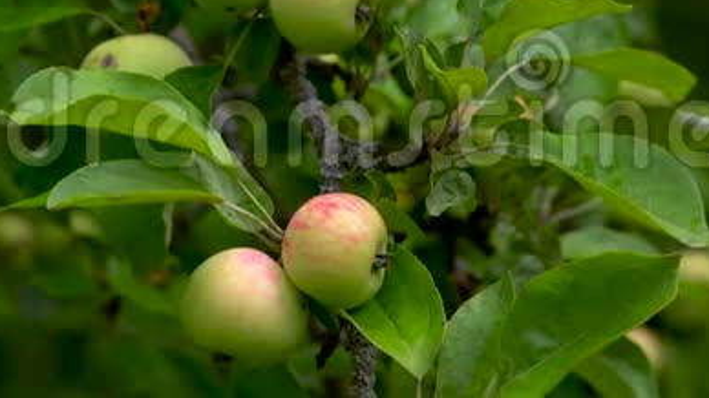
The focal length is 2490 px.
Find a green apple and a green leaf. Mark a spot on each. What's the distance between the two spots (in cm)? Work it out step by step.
Green apple: pixel (243, 307), depth ≈ 89.4 cm
Green leaf: pixel (117, 108), depth ≈ 89.6 cm
Difference in the image plane ≈ 8.5 cm
Depth difference = 89.6 − 89.4 = 0.2 cm
Straight-line distance = √(difference in the image plane² + depth difference²) = √(8.5² + 0.2²) = 8.5 cm
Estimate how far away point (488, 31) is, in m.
0.983
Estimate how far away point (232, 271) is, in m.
0.897
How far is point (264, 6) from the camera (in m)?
0.994
